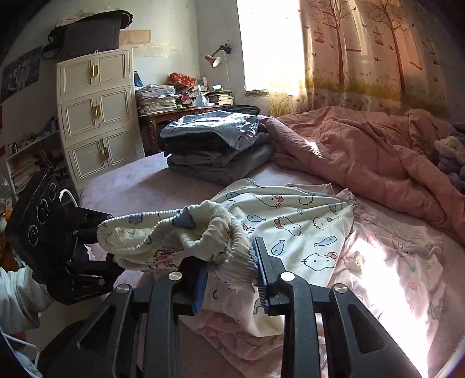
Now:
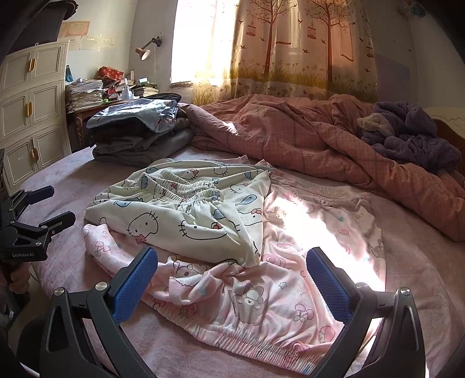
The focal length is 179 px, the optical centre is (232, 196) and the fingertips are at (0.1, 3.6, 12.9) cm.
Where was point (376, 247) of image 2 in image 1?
[436, 307]
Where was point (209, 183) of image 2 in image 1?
[293, 214]
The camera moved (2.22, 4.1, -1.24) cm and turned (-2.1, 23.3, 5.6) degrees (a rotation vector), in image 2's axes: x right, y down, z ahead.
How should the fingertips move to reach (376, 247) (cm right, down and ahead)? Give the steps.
Same point in image 1: (436, 307)
Lens distortion: too large to triangulate
Depth ≈ 18.2 cm
Right of the camera ≈ 20.2 cm
Down from the camera ≈ 7.2 cm
From the fingertips = (right, down, depth) − fingertips = (20.2, 7.2, 18.2) − (0.1, 3.6, 12.9) = (20.1, 3.6, 5.3) cm
Would closing now pinch that exact spot? no
